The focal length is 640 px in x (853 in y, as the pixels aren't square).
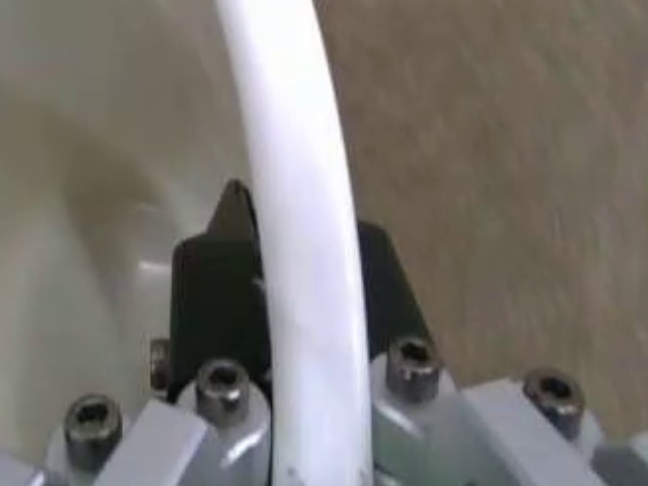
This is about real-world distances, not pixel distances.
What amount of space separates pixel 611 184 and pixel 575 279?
0.04 meters

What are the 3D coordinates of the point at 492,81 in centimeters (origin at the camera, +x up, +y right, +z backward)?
(6.1, 8.3, -34.3)

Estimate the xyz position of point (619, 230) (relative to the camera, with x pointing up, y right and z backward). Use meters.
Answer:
(0.005, 0.133, -0.325)

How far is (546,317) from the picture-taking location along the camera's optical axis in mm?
325

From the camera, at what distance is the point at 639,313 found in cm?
31.9

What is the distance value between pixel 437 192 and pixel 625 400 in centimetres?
10.6

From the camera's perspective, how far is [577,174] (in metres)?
0.33

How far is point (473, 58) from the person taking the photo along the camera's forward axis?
34.6 cm

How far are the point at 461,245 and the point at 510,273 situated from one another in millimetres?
24

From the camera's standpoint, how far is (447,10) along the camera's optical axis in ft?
1.15

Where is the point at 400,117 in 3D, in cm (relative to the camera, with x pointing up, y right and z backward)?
(4.9, 3.8, -34.7)

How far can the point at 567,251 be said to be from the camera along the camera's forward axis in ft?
1.07

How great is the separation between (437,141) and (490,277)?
5.7 cm

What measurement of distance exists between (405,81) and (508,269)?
88 mm

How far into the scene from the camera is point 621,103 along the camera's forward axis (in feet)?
1.09

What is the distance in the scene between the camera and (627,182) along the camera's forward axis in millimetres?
328

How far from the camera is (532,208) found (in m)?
0.33
